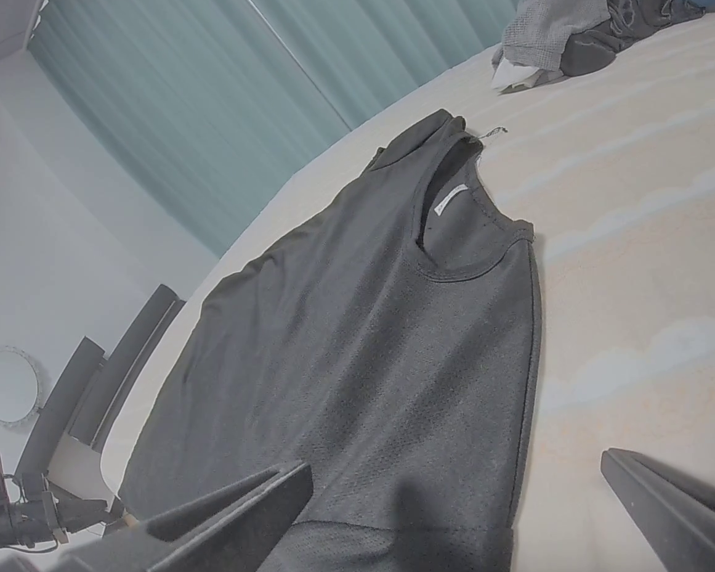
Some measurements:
How much greater is the camera distance to pixel 335,159 than to pixel 323,223?
It's 49.6 centimeters farther away.
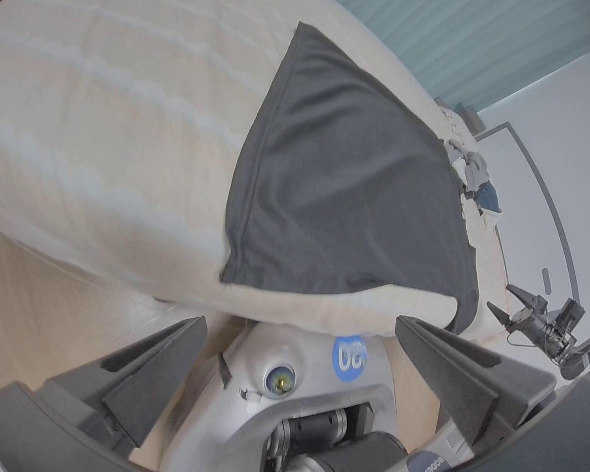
How much greater is the camera distance to pixel 429,192 than to pixel 208,223?
It's 21.3 centimeters farther away.
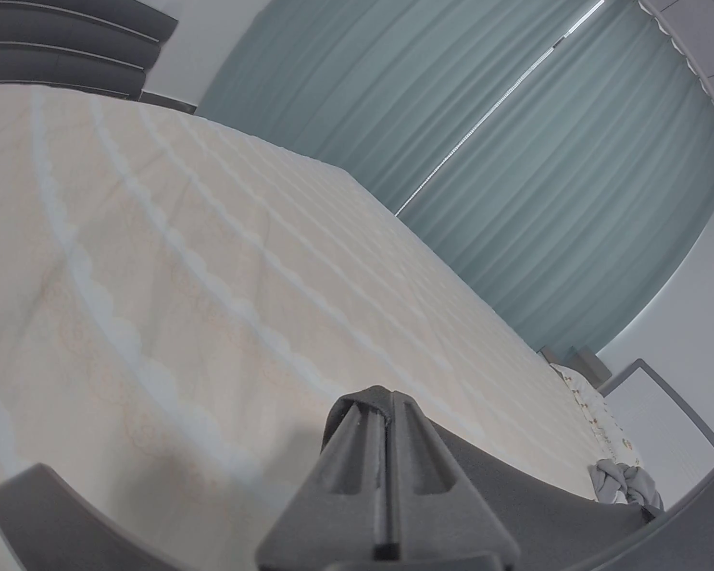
How much greater is the camera distance to pixel 549,304 than to pixel 306,267?
It's 100.4 centimeters farther away.
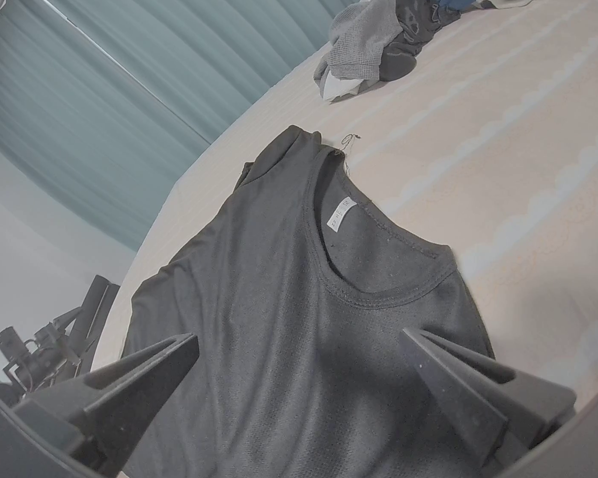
How much greater is the camera distance to pixel 276,228 than to pixel 309,409?
It's 12.6 centimeters farther away.
